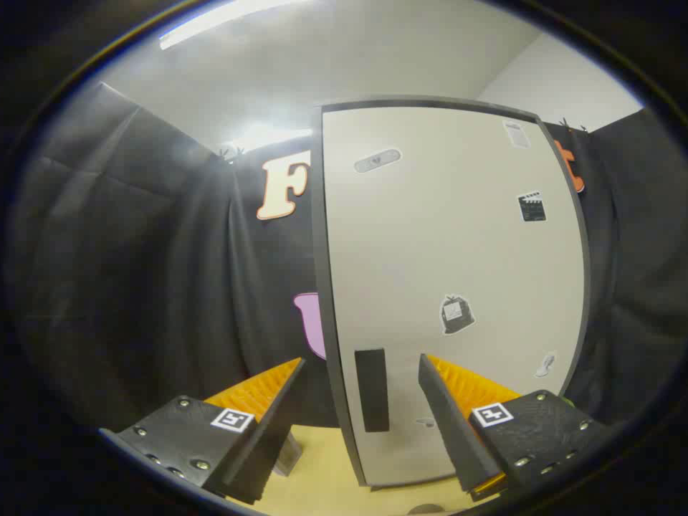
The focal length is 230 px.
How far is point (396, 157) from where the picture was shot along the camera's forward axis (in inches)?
8.95

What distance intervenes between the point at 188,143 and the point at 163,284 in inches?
23.51

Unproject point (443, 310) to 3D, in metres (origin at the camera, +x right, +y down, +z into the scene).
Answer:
(0.097, 0.059, 0.210)

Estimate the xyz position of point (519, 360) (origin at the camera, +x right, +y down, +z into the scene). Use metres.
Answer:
(0.207, 0.140, 0.195)

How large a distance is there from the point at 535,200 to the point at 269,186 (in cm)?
89.1

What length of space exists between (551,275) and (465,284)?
0.127 m

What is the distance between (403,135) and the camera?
23.0 centimetres

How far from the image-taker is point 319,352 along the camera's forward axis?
723 millimetres

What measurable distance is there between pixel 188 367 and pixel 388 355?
2.183ft

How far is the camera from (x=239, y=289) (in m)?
0.805

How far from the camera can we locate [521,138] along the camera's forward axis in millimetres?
214

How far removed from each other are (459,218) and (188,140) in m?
0.964

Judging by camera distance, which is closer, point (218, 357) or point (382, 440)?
point (382, 440)

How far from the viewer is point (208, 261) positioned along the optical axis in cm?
74.5

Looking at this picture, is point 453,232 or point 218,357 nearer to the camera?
point 453,232

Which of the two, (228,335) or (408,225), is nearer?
(408,225)

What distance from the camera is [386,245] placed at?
220 millimetres

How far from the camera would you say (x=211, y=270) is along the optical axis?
75.0 centimetres

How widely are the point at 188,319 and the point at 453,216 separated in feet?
2.495

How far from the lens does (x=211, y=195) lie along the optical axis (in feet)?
2.634

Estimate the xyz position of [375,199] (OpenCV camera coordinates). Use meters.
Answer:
(0.031, -0.067, 0.225)
